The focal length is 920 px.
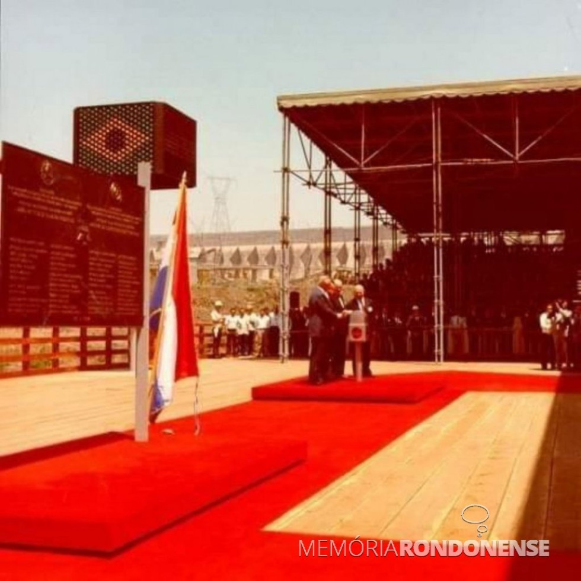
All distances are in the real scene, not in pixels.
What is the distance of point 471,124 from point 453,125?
290 centimetres

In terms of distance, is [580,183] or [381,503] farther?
[580,183]

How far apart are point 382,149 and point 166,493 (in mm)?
17793

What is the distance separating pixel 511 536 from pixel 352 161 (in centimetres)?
2092

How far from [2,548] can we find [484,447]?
4.45 metres

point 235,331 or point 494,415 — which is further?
point 235,331

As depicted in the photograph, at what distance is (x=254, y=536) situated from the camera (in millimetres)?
4383

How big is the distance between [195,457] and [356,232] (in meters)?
22.6

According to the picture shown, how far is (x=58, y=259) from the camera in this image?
5352 mm

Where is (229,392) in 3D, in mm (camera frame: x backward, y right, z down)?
(-13367, -885, 1481)

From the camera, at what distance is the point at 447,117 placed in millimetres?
23250

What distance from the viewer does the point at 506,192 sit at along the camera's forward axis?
3188 cm

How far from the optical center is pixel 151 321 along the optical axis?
6.57m

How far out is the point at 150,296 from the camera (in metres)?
6.63

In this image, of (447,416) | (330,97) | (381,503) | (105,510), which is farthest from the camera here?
(330,97)

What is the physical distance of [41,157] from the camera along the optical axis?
520 cm

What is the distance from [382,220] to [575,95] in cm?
1509

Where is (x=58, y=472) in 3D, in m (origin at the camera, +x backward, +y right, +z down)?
(-5.20, -1.31, 1.03)

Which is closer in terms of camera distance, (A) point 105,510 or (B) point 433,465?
(A) point 105,510

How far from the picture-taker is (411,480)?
5949 millimetres

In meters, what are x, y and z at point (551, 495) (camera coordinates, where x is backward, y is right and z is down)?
(-5.49, 1.56, 1.23)

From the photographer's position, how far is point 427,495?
17.8 ft

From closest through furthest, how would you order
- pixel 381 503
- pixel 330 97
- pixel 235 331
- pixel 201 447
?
pixel 381 503 < pixel 201 447 < pixel 330 97 < pixel 235 331
